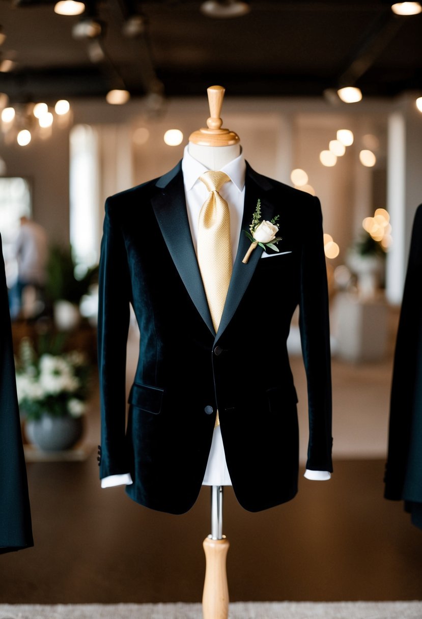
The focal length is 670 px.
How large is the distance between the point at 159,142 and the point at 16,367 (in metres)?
6.98

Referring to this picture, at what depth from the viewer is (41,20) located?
22.4ft

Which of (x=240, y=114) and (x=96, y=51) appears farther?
(x=240, y=114)

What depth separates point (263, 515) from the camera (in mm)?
3188

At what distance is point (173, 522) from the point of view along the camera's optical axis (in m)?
3.09

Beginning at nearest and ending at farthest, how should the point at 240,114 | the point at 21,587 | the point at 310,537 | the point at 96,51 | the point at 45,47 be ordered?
the point at 21,587 < the point at 310,537 < the point at 96,51 < the point at 45,47 < the point at 240,114

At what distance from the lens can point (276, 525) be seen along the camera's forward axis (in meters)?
3.06

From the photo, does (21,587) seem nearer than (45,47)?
Yes

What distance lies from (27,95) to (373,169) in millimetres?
5204

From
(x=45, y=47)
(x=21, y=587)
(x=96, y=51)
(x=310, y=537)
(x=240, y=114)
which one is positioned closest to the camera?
(x=21, y=587)

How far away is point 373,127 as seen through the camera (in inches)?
404

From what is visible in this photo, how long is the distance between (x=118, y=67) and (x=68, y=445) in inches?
236

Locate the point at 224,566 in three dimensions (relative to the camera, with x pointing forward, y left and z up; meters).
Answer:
(1.84, -0.04, -0.70)

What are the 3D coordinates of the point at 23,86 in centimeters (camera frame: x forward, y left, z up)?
(895, 249, 296)

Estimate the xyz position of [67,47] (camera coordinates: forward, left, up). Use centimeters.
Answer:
(785, 167, 306)

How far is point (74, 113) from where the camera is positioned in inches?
388

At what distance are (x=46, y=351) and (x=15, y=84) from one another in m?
5.76

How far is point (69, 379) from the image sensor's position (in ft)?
13.7

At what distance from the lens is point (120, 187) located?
10.7m

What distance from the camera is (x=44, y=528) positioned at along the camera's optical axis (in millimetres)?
3014

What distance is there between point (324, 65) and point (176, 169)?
24.7 feet

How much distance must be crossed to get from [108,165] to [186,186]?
10441 millimetres

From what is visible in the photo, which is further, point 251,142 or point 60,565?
point 251,142
